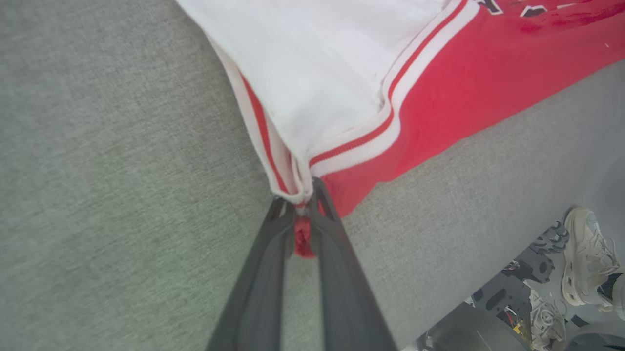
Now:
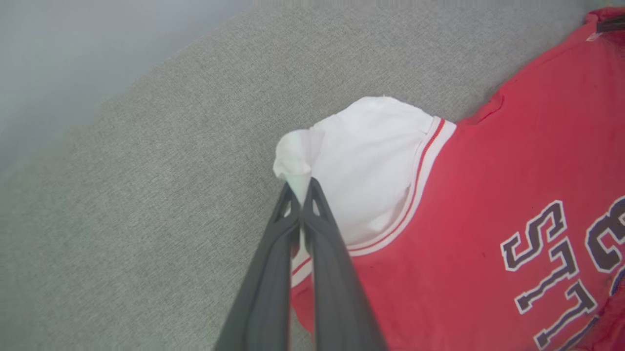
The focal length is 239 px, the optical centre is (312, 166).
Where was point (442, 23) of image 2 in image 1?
out of view
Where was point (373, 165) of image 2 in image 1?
out of view
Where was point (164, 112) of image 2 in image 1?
out of view
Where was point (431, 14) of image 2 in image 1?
out of view
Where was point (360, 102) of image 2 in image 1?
out of view
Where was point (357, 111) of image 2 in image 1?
out of view
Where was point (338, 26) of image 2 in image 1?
out of view
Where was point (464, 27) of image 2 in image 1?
out of view
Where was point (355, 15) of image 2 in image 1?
out of view
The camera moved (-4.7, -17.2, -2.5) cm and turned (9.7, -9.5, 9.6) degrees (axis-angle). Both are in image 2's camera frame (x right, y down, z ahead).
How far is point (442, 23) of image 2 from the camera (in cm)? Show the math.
Same point in image 1: out of view, so can't triangulate
Depth by eye ≈ 23.1 cm
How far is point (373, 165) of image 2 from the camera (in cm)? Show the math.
Same point in image 1: out of view, so can't triangulate
Depth by eye ≈ 18.5 cm
